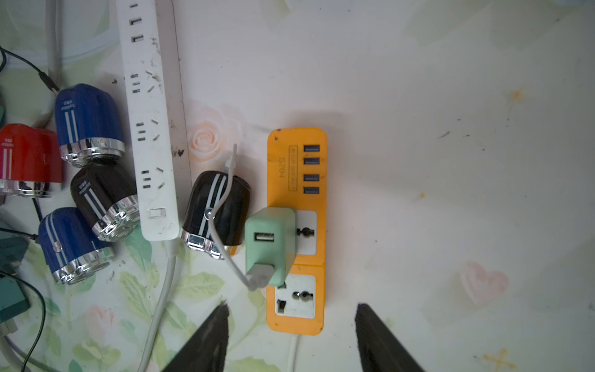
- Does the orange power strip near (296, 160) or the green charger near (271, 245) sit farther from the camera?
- The orange power strip sits farther back.
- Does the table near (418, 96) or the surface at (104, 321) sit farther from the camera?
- The surface at (104, 321) sits farther back.
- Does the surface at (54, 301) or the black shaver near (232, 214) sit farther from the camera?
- The surface at (54, 301) sits farther back.
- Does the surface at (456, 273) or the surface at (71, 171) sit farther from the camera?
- The surface at (71, 171) sits farther back.
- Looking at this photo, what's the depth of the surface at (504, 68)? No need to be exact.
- The depth is 17 cm.
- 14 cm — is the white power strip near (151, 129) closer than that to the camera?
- no
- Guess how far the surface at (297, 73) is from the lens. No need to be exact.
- Maybe 20 cm.
